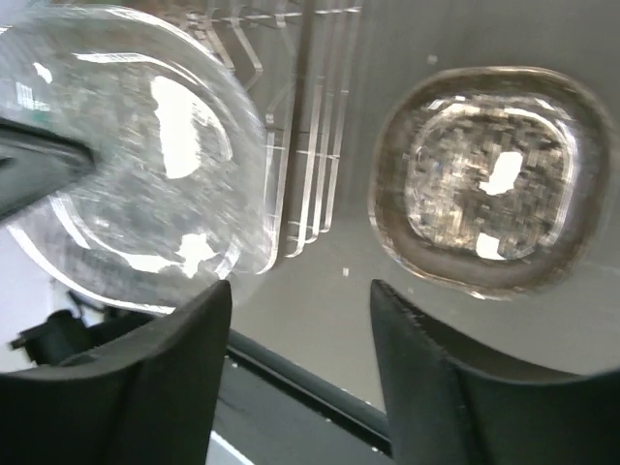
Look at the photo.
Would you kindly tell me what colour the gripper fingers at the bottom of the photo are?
The gripper fingers are black.
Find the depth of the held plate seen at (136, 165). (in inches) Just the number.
6.7
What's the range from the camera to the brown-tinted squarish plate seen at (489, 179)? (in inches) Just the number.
10.2
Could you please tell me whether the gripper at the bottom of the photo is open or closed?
The gripper is open, with a gap between its two fingers.
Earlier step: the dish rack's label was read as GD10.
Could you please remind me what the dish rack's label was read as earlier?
The dish rack's label was read as GD10.
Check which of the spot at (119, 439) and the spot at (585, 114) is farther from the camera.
spot at (585, 114)
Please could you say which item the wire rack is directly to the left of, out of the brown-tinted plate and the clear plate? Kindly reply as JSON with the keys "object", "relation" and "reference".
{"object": "wire rack", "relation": "left of", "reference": "brown-tinted plate"}
